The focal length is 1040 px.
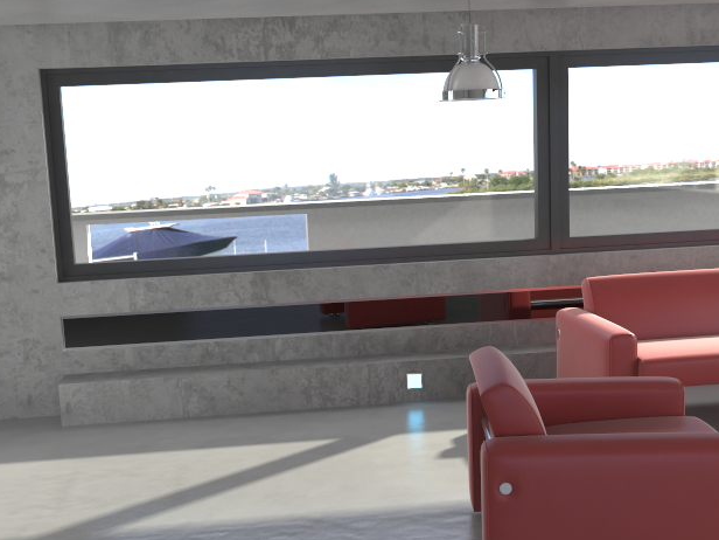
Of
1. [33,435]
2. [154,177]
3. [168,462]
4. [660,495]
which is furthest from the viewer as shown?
[154,177]

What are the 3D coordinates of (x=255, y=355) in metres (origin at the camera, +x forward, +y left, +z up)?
(7.60, 0.77, -0.63)

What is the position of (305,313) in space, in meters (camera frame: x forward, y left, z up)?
(7.61, 0.40, -0.32)

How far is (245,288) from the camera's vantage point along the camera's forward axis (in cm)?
753

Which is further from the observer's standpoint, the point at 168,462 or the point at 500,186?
the point at 500,186

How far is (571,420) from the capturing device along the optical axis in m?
5.00

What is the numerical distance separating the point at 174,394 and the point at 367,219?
1915 millimetres

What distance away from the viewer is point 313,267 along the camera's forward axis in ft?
25.1

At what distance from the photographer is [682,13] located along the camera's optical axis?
7712 millimetres

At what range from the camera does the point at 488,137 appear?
307 inches

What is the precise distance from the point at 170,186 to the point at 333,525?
3.31 meters

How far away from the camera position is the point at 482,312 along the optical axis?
7.78 metres

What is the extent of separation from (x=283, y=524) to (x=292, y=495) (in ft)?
1.42

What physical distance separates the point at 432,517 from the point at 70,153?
391 centimetres

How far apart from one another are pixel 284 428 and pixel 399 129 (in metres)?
2.38

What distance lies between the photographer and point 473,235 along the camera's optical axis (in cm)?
786

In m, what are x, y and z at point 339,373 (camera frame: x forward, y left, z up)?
(7.37, 0.15, -0.74)

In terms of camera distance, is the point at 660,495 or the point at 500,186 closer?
the point at 660,495

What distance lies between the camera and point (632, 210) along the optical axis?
800cm

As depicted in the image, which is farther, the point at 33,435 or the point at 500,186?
the point at 500,186

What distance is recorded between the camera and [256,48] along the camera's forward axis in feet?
24.1

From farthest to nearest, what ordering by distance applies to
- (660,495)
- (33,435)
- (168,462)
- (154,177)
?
(154,177)
(33,435)
(168,462)
(660,495)

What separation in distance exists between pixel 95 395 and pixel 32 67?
231 centimetres
